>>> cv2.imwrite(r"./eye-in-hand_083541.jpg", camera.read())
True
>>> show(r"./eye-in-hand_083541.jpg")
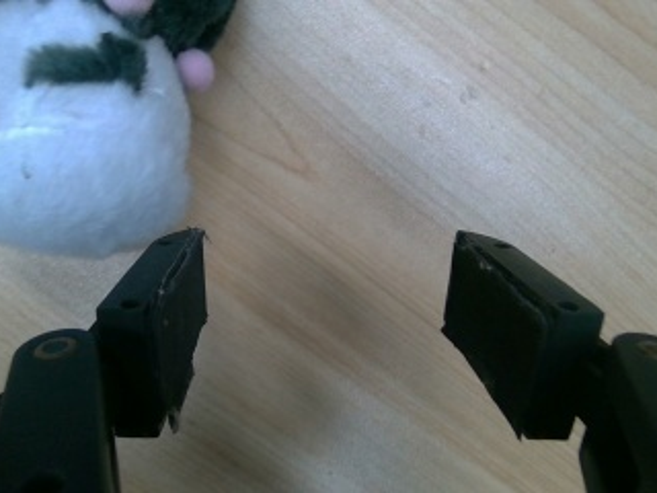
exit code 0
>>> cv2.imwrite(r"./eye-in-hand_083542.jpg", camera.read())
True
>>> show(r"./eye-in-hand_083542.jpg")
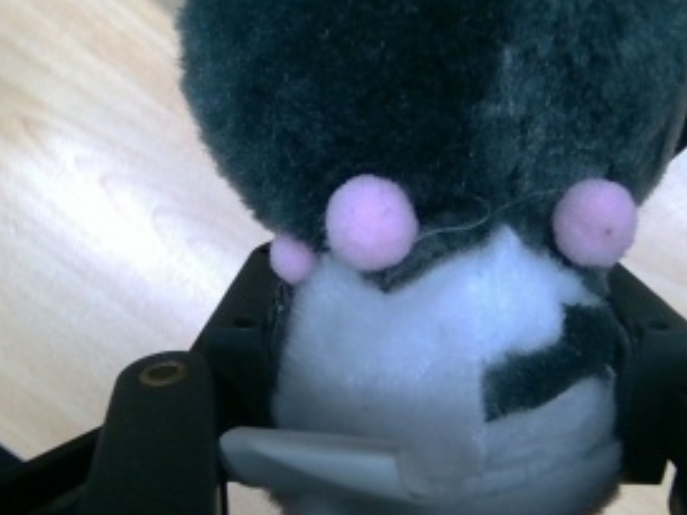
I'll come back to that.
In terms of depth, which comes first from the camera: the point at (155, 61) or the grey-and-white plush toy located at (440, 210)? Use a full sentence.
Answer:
Comparing how far the point at (155, 61) and the grey-and-white plush toy located at (440, 210) are from the camera, the nearer is the grey-and-white plush toy located at (440, 210).
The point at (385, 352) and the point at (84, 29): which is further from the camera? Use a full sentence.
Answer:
Between the point at (385, 352) and the point at (84, 29), the one lying at greater depth is the point at (84, 29).
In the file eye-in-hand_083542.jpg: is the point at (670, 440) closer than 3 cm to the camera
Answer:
nope
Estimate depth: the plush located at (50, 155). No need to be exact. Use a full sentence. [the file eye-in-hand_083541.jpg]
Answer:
Looking through the camera, the plush located at (50, 155) is about 7 cm away.
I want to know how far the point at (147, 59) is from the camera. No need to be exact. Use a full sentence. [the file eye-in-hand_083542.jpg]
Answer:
Looking through the camera, the point at (147, 59) is about 26 cm away.
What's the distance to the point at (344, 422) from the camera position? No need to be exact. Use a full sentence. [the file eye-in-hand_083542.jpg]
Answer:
The distance from the camera to the point at (344, 422) comes out to 7 cm.
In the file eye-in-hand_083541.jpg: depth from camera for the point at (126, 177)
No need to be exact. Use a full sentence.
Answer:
The point at (126, 177) is at a depth of 8 cm.
